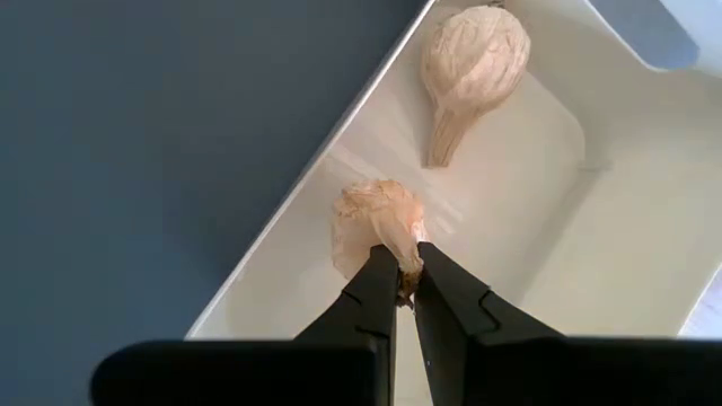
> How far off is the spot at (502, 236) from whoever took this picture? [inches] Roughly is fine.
8 inches
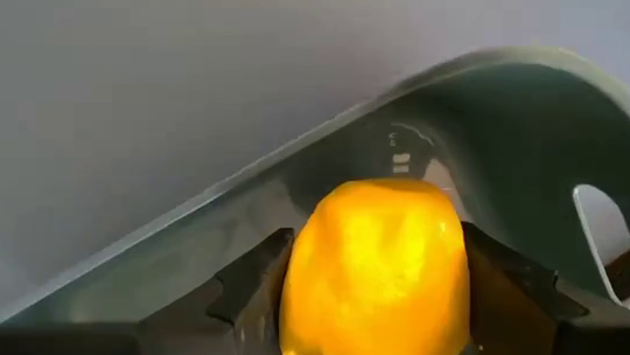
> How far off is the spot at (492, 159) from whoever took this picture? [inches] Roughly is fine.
5 inches
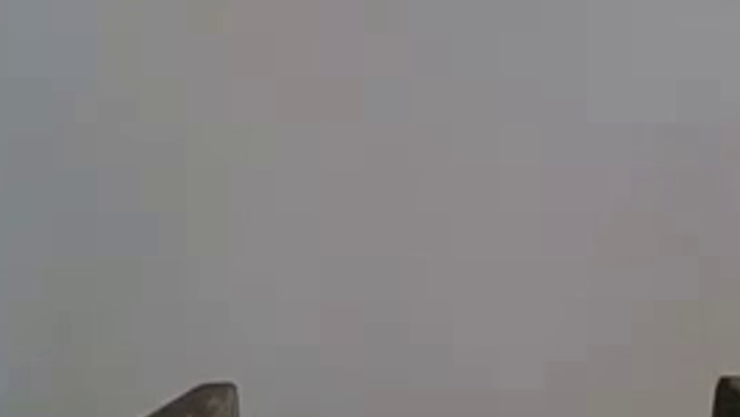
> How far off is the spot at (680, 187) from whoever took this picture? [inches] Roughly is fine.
12 inches
